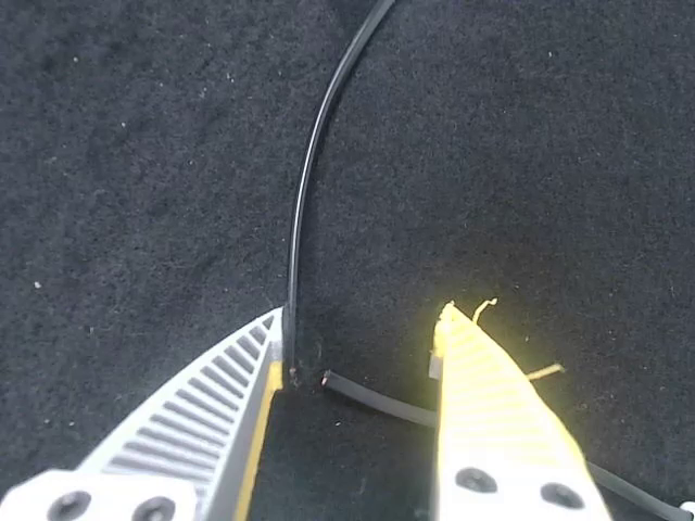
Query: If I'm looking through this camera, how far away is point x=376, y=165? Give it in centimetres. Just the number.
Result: 15.6
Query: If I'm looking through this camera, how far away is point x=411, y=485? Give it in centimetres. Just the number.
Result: 14.8
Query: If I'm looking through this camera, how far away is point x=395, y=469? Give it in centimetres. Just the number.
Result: 14.8
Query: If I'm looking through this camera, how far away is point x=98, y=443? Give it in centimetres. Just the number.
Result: 13.1
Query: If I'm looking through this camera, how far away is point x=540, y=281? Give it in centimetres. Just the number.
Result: 16.4
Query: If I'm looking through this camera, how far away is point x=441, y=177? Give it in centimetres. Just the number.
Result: 16.0
